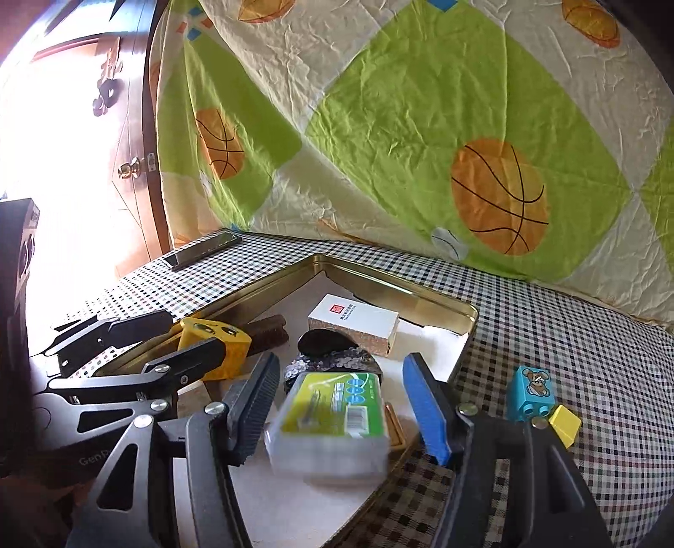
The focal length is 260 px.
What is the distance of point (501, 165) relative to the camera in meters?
0.266

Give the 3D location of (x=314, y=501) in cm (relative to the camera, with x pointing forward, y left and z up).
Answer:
(11.6, 1.5, -12.6)

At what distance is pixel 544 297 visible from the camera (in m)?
0.312

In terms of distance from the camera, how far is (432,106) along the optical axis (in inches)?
10.44

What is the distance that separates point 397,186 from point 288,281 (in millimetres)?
212

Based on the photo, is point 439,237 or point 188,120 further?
point 188,120

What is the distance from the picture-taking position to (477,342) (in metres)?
0.244

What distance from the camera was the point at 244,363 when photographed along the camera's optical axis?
19.8 cm

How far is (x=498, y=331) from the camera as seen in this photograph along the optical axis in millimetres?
257

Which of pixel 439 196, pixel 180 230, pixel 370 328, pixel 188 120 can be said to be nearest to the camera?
pixel 370 328

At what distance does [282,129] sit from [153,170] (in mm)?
443

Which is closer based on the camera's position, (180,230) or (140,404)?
(140,404)

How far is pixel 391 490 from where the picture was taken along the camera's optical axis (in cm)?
12.6

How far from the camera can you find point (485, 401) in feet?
0.592

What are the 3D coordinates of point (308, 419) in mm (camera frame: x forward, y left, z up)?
(114, 15, -62)

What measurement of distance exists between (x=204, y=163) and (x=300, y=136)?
9.68 inches

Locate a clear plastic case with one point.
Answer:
[331,422]

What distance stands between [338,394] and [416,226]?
31.8cm
